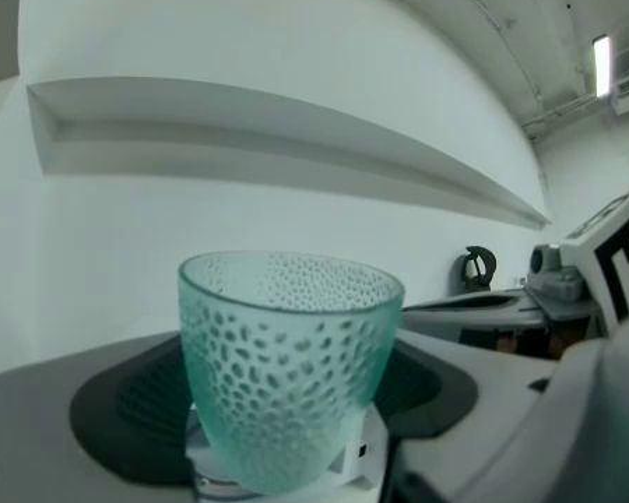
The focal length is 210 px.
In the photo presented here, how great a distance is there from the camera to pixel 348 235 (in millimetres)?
613

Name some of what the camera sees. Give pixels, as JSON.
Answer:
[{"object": "cup", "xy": [290, 366]}]

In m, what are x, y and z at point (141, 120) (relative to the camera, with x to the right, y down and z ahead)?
(-0.412, -0.311, 0.348)

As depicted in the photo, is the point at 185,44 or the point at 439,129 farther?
the point at 439,129

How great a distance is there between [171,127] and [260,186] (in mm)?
273

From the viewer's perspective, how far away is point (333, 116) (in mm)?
452

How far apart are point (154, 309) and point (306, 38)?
789 millimetres

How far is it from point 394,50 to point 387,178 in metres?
0.557

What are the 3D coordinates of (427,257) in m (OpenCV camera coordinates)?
(0.440, 0.031, 0.794)

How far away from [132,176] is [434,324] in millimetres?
565

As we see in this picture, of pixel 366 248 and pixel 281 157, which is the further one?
pixel 366 248

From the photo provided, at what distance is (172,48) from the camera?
0.252 m

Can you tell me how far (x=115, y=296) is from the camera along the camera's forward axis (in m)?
0.326

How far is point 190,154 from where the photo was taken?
411mm

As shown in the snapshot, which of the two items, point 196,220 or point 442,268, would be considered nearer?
point 196,220

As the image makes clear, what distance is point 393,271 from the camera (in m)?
0.696

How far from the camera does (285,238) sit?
1.698ft

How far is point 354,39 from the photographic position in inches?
20.13
